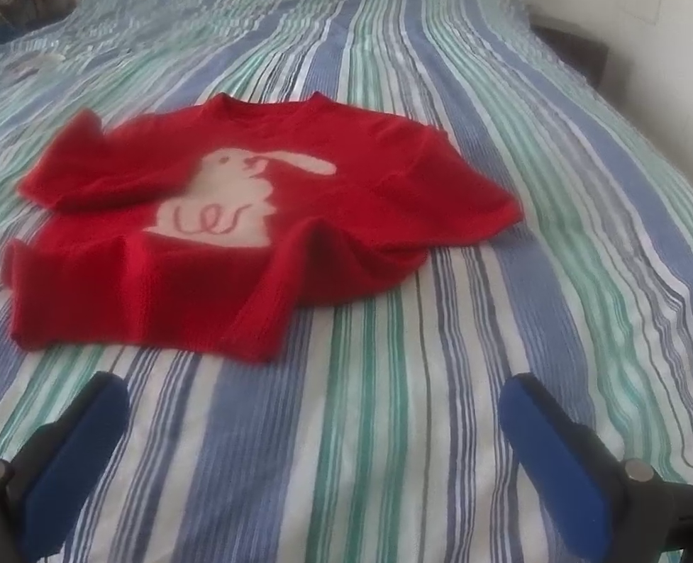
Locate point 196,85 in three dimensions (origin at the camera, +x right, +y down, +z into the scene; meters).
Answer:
(-0.232, -0.304, 0.604)

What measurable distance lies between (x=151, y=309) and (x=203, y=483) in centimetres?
12.2

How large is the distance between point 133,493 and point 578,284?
0.36 metres

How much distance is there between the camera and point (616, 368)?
0.28 meters

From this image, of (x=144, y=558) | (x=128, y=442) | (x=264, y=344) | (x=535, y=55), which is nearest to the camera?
(x=144, y=558)

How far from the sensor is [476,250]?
362 mm

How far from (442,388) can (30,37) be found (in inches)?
62.30

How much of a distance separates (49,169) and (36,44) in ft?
3.30

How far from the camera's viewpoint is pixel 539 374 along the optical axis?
0.28 m

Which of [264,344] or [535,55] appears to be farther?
[535,55]

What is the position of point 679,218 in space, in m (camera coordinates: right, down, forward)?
(0.398, -0.065, 0.405)

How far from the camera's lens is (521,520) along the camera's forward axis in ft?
0.68

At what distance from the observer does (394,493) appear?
0.22 meters

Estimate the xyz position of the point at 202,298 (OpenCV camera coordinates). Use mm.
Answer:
(-95, 12, 279)

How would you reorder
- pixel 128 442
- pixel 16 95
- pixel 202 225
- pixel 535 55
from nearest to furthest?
1. pixel 128 442
2. pixel 202 225
3. pixel 16 95
4. pixel 535 55

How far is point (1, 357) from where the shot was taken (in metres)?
0.24

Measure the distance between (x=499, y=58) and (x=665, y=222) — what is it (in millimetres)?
576

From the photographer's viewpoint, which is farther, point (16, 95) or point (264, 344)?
point (16, 95)

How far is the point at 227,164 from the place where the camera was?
435 millimetres

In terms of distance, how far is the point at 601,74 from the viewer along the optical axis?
1363 mm

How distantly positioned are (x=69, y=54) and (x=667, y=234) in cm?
124.6

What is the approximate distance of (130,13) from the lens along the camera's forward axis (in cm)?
113.4

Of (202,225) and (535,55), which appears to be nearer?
(202,225)
